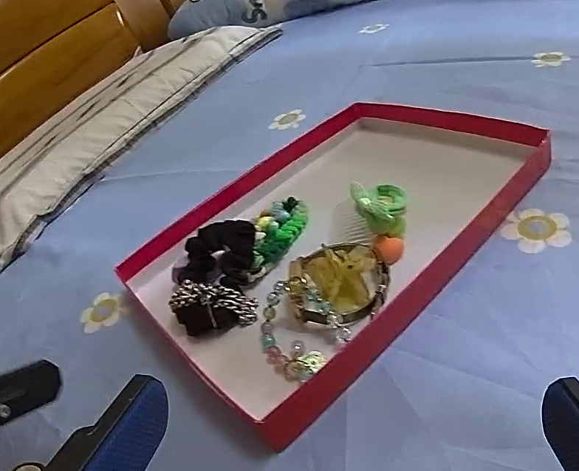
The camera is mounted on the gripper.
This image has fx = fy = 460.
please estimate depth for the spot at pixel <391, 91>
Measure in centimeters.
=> 49.6 cm or so.
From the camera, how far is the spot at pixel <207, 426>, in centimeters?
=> It's roughly 23.0 cm from the lens.
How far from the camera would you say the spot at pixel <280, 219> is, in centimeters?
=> It's 34.8 cm away.
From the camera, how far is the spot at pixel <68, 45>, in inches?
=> Looks like 37.4 in.
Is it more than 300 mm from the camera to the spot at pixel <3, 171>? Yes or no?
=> yes
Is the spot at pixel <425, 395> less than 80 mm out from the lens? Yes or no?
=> no
